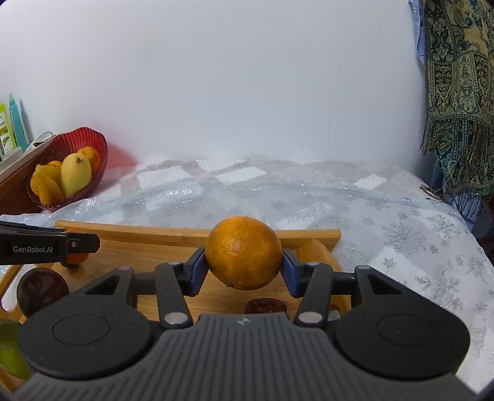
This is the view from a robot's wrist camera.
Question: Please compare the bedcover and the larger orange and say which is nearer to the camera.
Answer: The larger orange.

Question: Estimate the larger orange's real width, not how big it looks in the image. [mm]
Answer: 43 mm.

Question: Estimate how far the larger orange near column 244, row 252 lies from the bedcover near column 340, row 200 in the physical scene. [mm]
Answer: 232 mm.

